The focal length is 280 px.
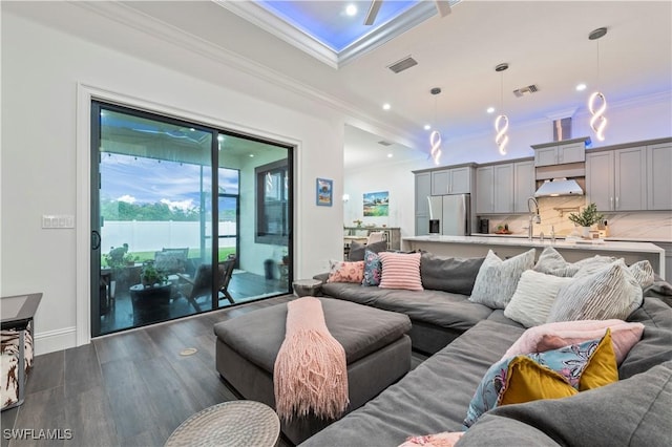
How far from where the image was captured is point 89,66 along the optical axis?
262 cm

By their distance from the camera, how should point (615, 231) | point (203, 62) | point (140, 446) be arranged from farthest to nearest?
point (615, 231) > point (203, 62) > point (140, 446)

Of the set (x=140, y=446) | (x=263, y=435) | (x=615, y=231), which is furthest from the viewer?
(x=615, y=231)

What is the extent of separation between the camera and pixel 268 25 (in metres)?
2.99

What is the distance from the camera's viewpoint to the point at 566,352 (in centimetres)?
84

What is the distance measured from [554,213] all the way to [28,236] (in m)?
7.77

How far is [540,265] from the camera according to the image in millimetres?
2273

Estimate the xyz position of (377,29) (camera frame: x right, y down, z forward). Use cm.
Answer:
(48, -224, 319)

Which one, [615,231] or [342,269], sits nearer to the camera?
[342,269]

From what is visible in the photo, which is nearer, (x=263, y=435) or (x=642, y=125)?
(x=263, y=435)

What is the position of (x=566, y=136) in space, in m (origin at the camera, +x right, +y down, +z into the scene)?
(4.42, -1.66, 5.29)

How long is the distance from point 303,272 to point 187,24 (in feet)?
11.1

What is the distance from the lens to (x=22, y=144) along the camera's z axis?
2314 mm

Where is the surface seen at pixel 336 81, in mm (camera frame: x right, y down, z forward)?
(8, -2153, 4172)

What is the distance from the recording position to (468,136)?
6777 mm

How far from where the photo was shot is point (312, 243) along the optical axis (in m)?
4.47

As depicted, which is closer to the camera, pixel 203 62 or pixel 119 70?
pixel 119 70

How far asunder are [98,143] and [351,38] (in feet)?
10.1

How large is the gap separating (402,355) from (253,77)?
3.79 m

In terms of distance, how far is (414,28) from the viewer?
3.03m

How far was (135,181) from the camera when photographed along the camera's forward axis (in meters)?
3.01

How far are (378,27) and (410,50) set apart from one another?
512 millimetres

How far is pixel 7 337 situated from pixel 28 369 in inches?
17.9
